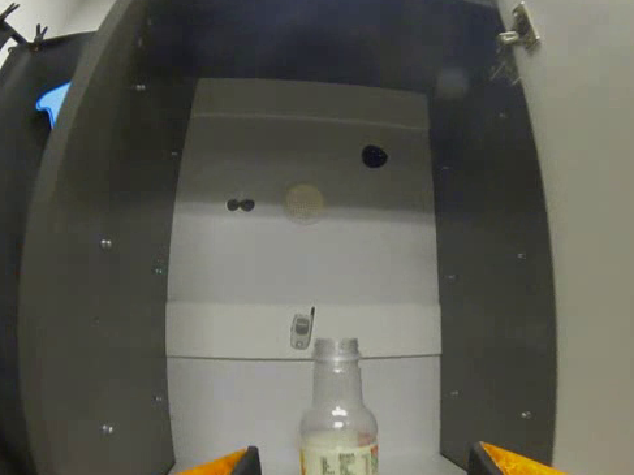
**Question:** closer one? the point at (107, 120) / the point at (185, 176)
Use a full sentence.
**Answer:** Between the point at (185, 176) and the point at (107, 120), the nearer to the camera turns out to be the point at (107, 120).

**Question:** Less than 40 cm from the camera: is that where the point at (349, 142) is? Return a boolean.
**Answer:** False

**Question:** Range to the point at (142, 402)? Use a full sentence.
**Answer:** The z-distance from the camera to the point at (142, 402) is 35.9 cm.

